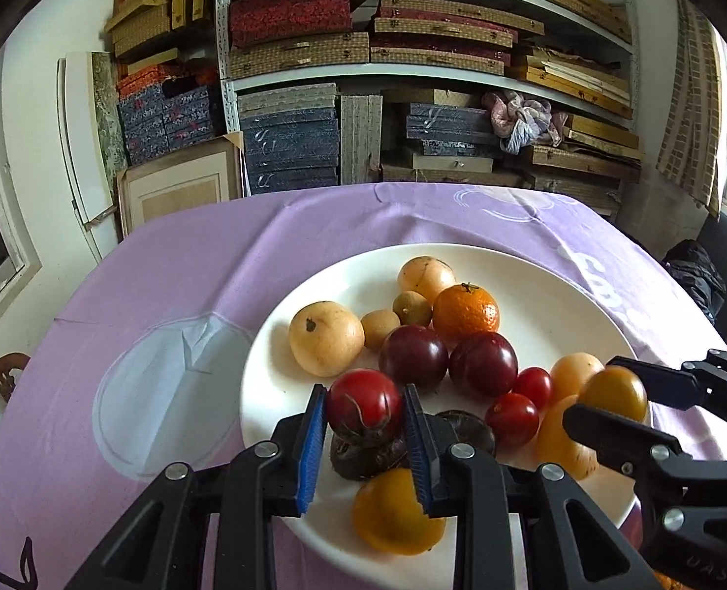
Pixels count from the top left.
red tomato position in the image - <363, 403>
closest between the spot at <212, 265> and the spot at <603, 162> - the spot at <212, 265>
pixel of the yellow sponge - not in view
direct distance the spot at <111, 234>–the orange mandarin at <466, 313> - 154 centimetres
pixel of the white plate - <548, 318>
the spot at <503, 308> range from camera - 23 centimetres
